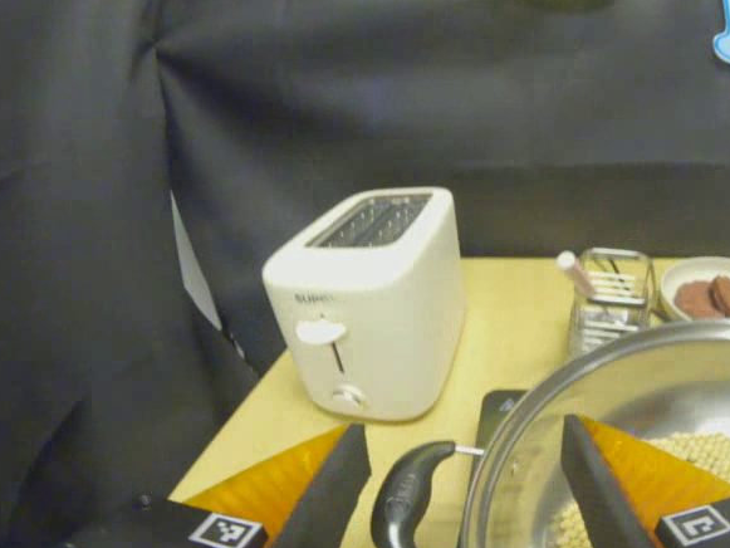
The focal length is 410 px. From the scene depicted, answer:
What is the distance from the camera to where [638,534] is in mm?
58

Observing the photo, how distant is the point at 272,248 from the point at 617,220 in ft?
1.842

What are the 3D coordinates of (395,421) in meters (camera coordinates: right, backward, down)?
(0.022, -0.345, 0.153)

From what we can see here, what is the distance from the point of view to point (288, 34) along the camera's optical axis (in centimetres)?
47.4

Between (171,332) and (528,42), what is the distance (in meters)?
0.704

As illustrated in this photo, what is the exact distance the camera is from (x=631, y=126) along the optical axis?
1.283 feet

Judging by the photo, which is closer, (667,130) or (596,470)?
(596,470)

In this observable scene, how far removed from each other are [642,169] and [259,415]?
22.45 inches

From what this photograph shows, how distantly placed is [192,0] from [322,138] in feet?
1.280

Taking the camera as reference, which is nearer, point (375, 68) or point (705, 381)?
point (705, 381)

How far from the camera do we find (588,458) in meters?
0.101

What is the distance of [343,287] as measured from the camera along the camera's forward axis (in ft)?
0.917

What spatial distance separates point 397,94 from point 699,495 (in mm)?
543

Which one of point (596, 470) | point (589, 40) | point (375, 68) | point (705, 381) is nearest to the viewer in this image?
point (596, 470)

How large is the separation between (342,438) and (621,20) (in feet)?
1.822

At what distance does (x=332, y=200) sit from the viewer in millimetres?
607

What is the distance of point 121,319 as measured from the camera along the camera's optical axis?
515 mm

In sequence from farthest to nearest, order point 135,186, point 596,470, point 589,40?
point 135,186 > point 589,40 > point 596,470

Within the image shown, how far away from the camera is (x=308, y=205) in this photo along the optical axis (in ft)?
2.054

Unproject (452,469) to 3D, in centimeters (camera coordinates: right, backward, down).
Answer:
(6.3, -28.8, 18.3)

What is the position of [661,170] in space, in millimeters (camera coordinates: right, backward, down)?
(382, -406, -156)

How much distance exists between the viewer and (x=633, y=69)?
13.78 inches
